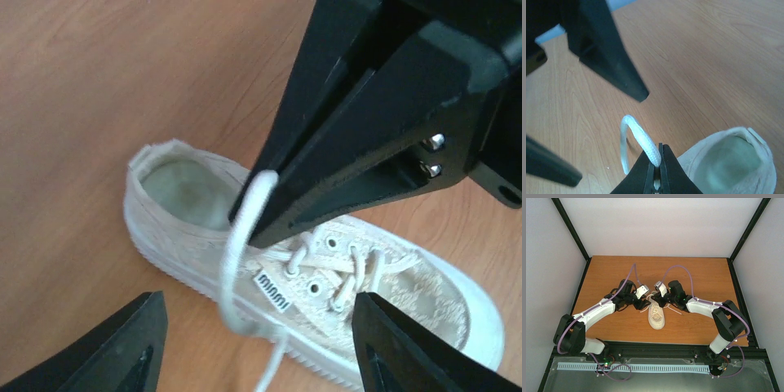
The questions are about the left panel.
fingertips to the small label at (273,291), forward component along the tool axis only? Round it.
Approximately 6 cm.

